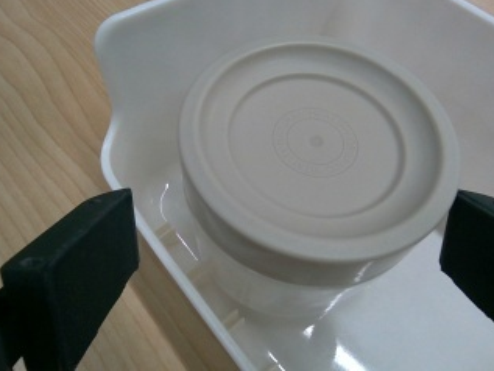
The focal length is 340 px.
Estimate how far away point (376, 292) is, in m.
0.160
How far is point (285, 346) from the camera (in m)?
0.145
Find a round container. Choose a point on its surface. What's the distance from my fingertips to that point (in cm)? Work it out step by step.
Where the fingertips would meet: pixel (284, 209), depth: about 11.2 cm
Round container: pixel (317, 139), depth: about 10.0 cm
Ahead = object depth - fingertip depth = 10.0 - 11.2 = -1.2 cm
Right of the fingertips: about 0.9 cm
Down from the fingertips: about -2.2 cm
Straight-line distance = sqrt(ahead^2 + right^2 + down^2) = sqrt((-1.2)^2 + 0.9^2 + (-2.2)^2) = 2.7 cm
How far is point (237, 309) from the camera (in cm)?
15.1
